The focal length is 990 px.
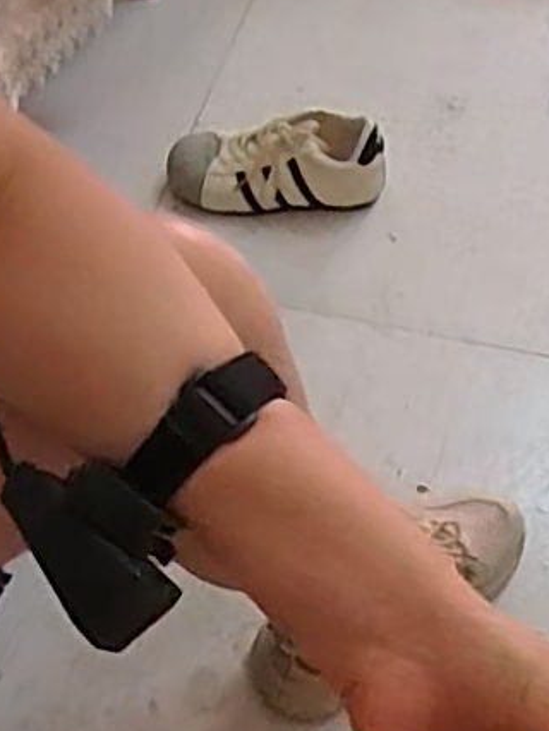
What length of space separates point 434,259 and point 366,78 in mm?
359

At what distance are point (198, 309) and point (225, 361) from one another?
0.021 metres

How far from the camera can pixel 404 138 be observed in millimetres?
1172

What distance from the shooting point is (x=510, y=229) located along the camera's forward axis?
1104 millimetres

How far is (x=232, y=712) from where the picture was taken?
0.836 m

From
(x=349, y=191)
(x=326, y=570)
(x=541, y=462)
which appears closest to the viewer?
(x=326, y=570)

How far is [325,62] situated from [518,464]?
0.670 metres

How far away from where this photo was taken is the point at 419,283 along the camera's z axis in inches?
41.95

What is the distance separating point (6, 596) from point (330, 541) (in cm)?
60.7

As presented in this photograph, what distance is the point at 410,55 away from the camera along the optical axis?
4.225 feet

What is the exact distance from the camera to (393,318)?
104.1 centimetres

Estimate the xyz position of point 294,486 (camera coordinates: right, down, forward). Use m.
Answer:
(0.007, 0.042, 0.345)

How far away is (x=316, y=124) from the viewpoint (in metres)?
1.070

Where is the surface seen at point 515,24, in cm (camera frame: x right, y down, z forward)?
(32.2, -45.5, 128.5)

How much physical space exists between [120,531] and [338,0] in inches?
46.69

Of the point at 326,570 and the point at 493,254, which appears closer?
the point at 326,570

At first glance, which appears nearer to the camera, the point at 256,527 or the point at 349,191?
the point at 256,527

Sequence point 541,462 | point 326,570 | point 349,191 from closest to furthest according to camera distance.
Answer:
point 326,570
point 541,462
point 349,191

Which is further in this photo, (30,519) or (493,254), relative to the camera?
(493,254)

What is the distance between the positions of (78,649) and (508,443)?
43.0 cm

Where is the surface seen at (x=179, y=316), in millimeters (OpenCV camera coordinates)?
(-34, -18, 360)

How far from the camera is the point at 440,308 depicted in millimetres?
1046

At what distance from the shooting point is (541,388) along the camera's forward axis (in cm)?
99.1
